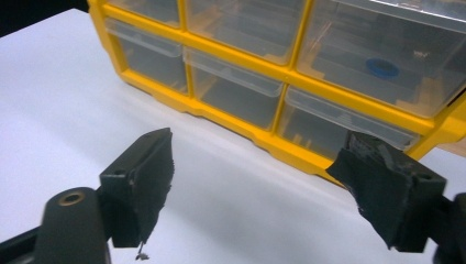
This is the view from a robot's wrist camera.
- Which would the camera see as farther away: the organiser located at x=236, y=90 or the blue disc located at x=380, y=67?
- the organiser
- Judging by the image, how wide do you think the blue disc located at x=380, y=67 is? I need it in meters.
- about 0.013 meters
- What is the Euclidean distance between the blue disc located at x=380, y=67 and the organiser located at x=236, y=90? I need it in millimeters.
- about 143 millimeters
